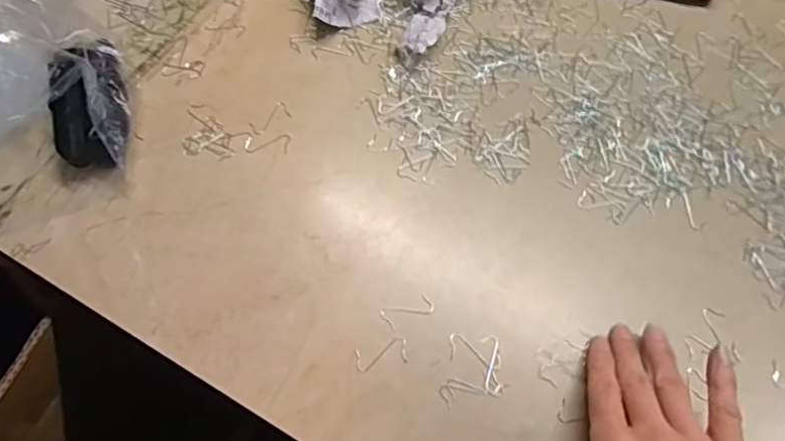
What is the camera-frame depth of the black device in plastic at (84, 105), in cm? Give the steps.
Edge pixels: (82, 40), (99, 170)
Real span across the line of sight: about 10.2 cm
Span in pixels = sqrt((99 - 82)^2 + (170 - 40)^2) = 131 px
Focal length: about 560 px
Depth = focal length * real span / span in pixels = 560 * 10.2 / 131 = 43.6 cm
